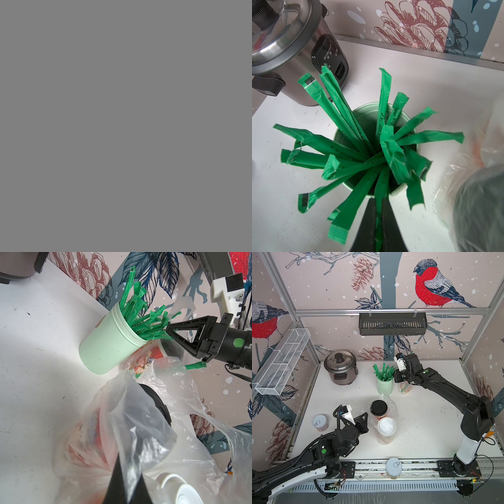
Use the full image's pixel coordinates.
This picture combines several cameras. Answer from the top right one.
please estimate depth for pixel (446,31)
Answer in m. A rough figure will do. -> 0.34 m
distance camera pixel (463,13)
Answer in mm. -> 299 mm
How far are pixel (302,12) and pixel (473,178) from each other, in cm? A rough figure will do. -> 34 cm
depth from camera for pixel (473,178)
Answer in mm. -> 105 mm
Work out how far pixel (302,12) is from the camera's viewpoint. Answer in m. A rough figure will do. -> 0.25 m
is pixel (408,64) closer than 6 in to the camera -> no
